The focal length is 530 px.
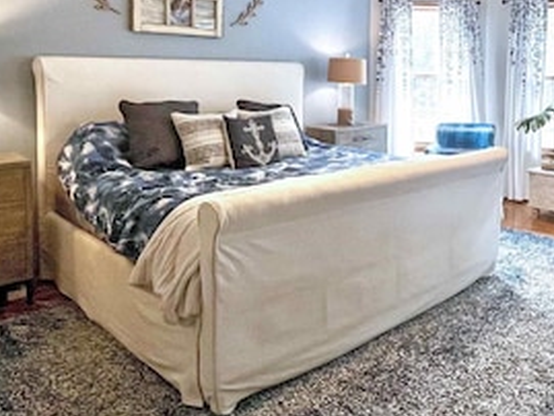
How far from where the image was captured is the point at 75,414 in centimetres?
258

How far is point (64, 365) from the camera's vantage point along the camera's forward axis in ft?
9.80

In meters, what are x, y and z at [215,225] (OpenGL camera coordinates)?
(-0.20, -0.04, -2.24)

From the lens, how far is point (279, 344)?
2543 millimetres

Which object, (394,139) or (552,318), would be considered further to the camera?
(394,139)

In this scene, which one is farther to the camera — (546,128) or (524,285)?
(546,128)

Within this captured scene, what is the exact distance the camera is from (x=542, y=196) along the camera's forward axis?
4677 millimetres

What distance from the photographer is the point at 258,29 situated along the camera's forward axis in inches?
191

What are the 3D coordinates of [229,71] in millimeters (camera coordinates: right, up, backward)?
(-364, 1165, -4599)

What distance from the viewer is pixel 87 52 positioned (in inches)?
163

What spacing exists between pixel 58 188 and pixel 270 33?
2.11 meters

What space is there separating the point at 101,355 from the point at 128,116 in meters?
1.55

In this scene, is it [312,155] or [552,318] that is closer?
[552,318]

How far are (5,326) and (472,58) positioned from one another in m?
4.42

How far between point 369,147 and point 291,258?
301cm

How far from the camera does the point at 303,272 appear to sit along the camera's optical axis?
99.3 inches

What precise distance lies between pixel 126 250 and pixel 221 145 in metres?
1.16

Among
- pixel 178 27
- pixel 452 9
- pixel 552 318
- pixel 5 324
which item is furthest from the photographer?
pixel 452 9

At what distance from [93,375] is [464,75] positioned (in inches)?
169

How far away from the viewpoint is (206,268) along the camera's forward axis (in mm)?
2293

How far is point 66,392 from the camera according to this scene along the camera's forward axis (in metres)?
2.75

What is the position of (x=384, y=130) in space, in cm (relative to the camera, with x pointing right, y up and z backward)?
(109, 78, -532)

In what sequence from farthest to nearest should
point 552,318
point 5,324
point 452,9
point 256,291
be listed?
1. point 452,9
2. point 5,324
3. point 552,318
4. point 256,291
